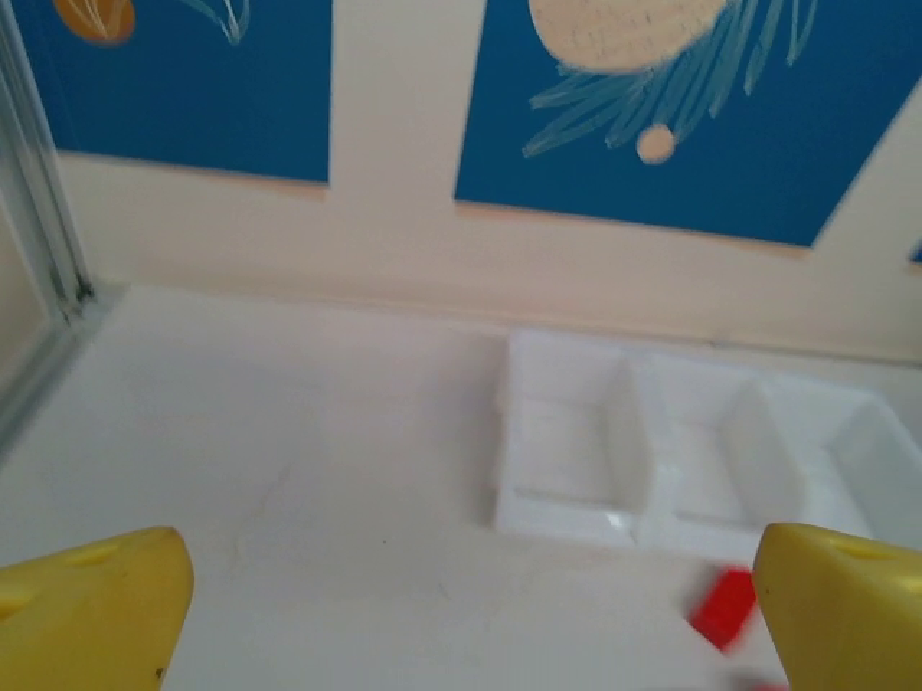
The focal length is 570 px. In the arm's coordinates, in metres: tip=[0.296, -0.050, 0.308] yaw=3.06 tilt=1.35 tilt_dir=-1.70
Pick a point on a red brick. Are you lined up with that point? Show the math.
Red brick: at (723, 606)
Spot straight below the gripper: below the image
Offset right in the image: about 0.235 m
Offset up in the image: about 0.145 m
Image right, in the arm's axes = (cos(yaw), sin(yaw)) = (cos(3.06), sin(3.06)) = (-0.997, 0.082)
Image up, in the arm's axes = (-sin(yaw), cos(yaw)) = (-0.082, -0.997)
Move = offset right * image right + offset up * image up = 0.235 * (-0.997, 0.082) + 0.145 * (-0.082, -0.997) = (-0.246, -0.125) m
Goal = tip + move = (0.296, -0.050) + (-0.246, -0.125) = (0.050, -0.175) m
Length of the move = sqrt((-0.246)^2 + (-0.125)^2) = 0.276 m
Lined up (within 0.02 m)? 0.276 >= 0.02, so no
